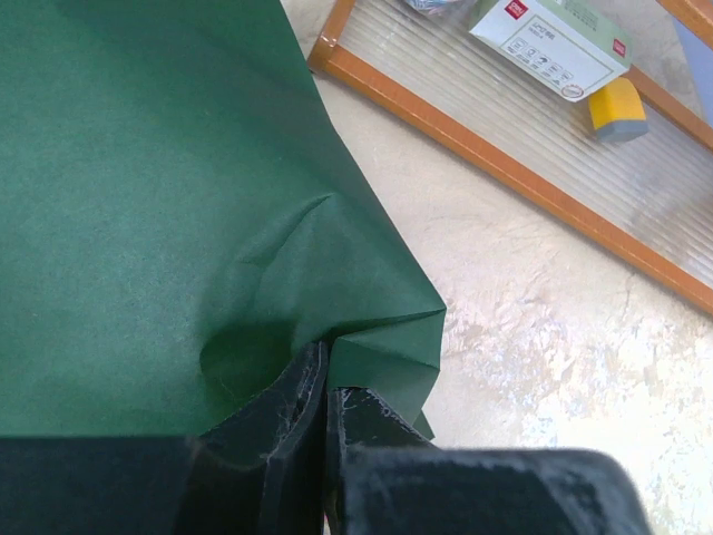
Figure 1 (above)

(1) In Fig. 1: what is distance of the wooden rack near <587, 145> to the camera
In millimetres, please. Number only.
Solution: 421
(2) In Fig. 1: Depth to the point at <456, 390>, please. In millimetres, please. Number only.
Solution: 333
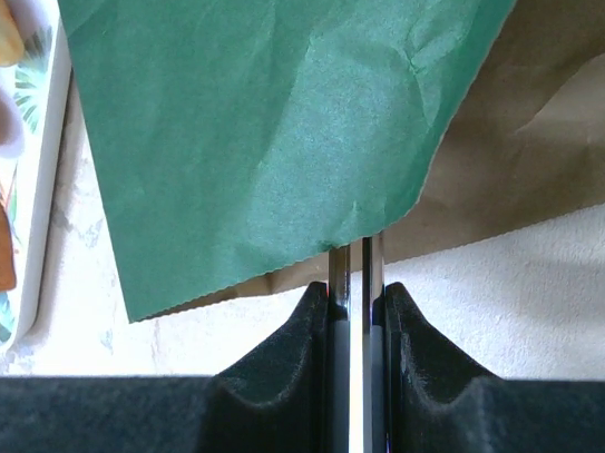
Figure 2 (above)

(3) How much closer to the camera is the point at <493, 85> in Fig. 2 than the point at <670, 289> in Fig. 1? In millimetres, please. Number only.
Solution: 272
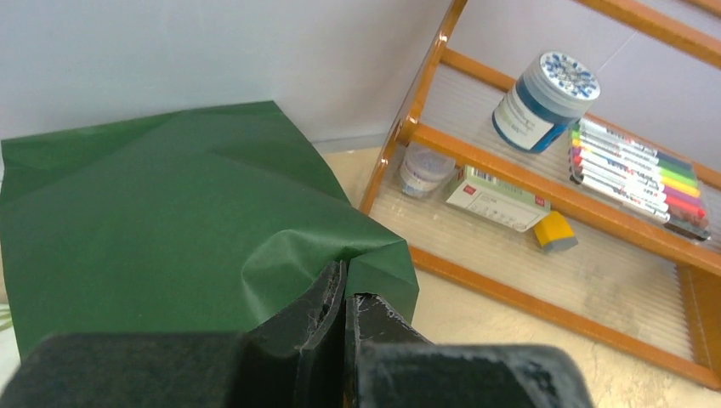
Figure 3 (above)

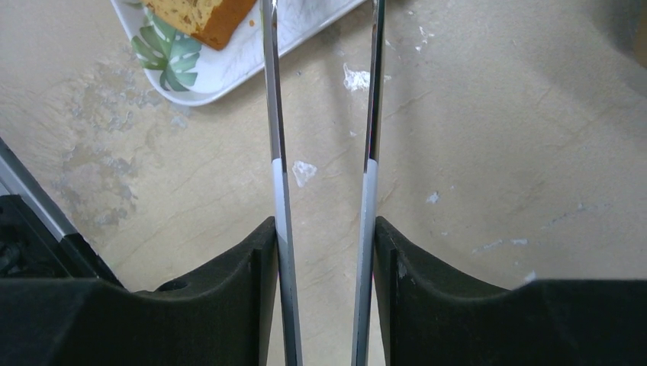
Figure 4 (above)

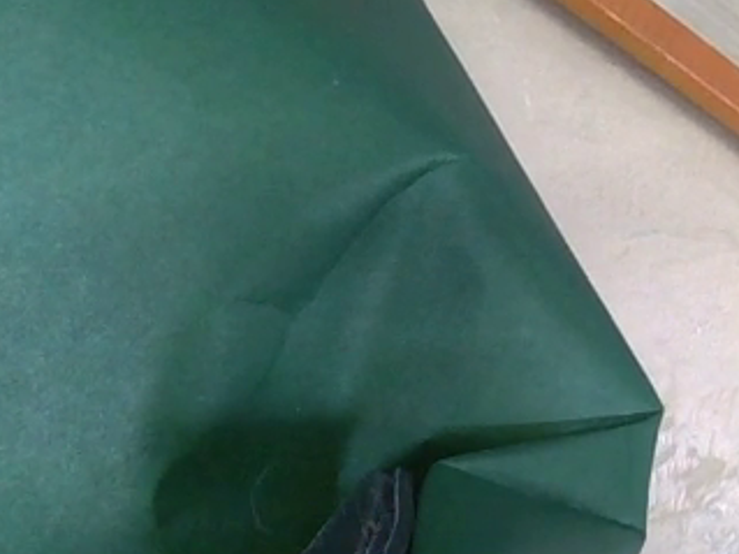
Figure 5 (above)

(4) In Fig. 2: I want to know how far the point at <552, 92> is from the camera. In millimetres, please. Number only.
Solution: 165
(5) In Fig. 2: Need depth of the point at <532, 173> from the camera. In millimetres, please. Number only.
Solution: 171
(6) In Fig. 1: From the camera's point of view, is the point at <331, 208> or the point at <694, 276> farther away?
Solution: point at <694, 276>
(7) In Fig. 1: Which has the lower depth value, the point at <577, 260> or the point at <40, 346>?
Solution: point at <40, 346>
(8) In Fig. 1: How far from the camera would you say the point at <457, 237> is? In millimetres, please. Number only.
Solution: 358
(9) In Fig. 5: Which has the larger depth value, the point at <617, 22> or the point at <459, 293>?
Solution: point at <617, 22>
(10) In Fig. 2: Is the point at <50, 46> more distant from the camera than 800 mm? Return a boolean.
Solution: false
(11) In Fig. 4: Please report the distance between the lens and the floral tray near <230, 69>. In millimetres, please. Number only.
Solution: 228
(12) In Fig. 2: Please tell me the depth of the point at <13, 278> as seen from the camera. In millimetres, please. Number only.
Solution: 387
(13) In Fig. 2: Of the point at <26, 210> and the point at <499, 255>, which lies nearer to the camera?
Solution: point at <499, 255>
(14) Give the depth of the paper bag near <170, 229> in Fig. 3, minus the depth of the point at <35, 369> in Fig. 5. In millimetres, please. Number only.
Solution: 69
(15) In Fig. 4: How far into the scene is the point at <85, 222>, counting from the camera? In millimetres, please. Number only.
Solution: 278
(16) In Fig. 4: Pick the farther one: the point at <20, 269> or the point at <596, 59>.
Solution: point at <20, 269>
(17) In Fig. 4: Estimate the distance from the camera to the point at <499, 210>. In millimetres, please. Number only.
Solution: 192
